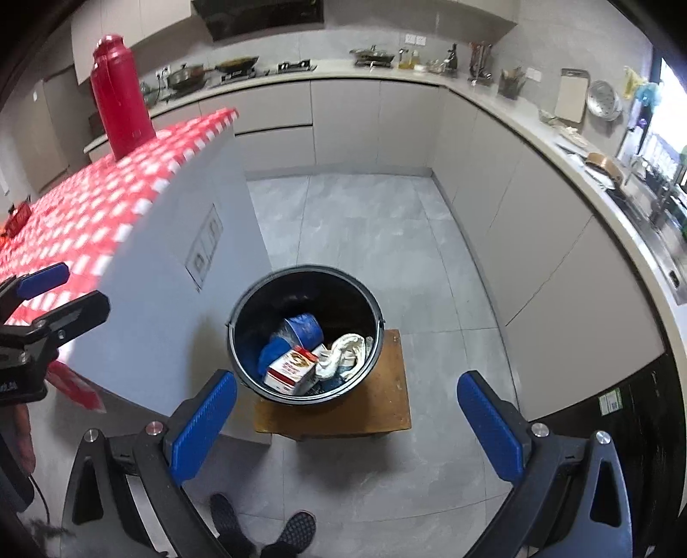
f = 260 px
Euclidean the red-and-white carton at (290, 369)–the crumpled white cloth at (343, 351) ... 102 mm
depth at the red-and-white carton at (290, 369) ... 401 mm
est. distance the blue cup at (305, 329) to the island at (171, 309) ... 249 mm
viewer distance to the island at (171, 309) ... 373 mm
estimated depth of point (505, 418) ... 72 mm
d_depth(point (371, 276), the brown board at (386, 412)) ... 755 mm
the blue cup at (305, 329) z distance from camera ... 492 mm
